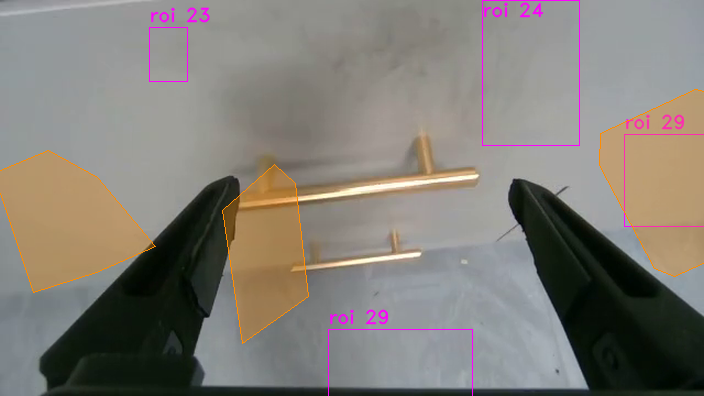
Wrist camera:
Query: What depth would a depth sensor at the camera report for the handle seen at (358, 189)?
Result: Its depth is about 0.259 meters.
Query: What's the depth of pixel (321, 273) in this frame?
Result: 0.651 meters.
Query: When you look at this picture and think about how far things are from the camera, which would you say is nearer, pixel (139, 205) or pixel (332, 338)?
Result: Pixel (139, 205) is closer to the camera.
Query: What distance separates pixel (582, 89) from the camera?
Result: 0.260 meters.
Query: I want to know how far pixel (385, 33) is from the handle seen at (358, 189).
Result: Looks like 0.109 meters.
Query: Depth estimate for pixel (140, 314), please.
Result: Depth: 0.074 meters.
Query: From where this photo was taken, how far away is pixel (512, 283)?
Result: Somewhere near 0.621 meters.
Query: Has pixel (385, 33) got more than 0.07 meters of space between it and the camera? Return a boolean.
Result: true
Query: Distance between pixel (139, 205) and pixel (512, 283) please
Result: I get 0.575 meters.
